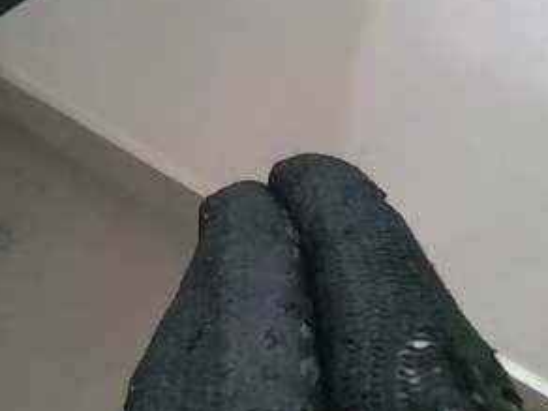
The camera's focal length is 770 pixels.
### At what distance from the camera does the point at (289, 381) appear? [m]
Depth: 0.062m.

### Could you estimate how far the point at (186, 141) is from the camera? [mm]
928mm from the camera.

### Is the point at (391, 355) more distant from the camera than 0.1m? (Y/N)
N

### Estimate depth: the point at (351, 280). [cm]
It's about 6.9cm away.

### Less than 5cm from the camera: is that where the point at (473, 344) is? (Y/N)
N

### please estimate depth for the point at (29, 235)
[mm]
940mm or so.

